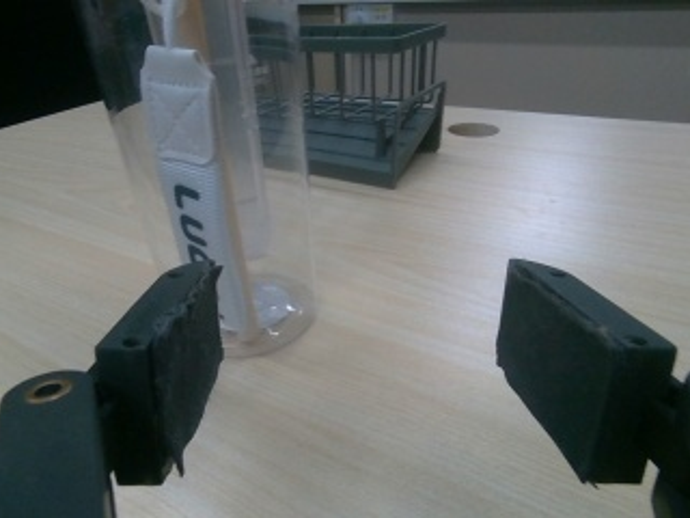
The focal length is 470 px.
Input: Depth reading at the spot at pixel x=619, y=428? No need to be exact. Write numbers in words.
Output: Seven centimetres.
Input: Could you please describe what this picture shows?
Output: A wooden-topped table holds a clear cylindrical container with a white strap and a dark slatted rack behind it, with two black gripper fingers in the foreground.
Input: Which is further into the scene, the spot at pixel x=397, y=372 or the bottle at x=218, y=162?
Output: The spot at pixel x=397, y=372.
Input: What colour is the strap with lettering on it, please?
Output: White with dark lettering
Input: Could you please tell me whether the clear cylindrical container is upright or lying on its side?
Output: Upright
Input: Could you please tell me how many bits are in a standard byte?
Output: Eight bits
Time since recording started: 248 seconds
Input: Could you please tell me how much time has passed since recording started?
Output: 248 seconds
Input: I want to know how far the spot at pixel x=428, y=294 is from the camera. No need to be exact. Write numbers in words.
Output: Twenty-five centimetres.
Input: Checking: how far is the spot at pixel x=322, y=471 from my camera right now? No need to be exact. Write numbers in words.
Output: Sixteen centimetres.
